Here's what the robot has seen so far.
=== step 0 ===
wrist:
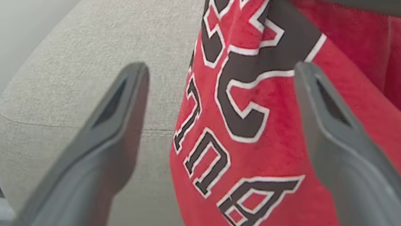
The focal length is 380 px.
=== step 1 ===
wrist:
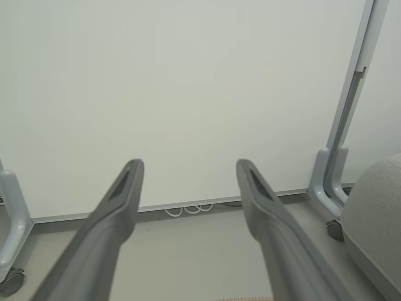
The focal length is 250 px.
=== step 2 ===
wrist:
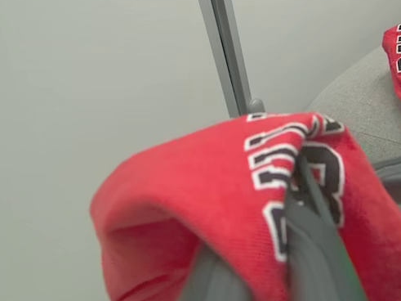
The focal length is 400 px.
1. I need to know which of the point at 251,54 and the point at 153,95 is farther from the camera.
That would be the point at 251,54.
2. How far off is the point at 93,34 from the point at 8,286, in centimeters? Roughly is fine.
About 36 cm.
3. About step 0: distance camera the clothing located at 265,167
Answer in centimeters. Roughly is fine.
About 19 cm from the camera.
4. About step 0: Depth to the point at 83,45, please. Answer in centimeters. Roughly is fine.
The depth is 45 cm.
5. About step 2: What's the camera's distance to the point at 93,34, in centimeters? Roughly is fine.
Its depth is about 59 cm.
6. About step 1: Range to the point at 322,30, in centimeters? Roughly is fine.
That's 65 cm.
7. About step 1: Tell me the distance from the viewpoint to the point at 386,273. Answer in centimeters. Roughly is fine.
Maybe 53 cm.
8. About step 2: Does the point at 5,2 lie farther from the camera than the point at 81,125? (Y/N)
N
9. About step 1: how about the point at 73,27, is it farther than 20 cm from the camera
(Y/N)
Y
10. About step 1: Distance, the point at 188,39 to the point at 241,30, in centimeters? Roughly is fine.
Around 13 cm.
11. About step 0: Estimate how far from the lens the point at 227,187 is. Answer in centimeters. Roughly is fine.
About 21 cm.
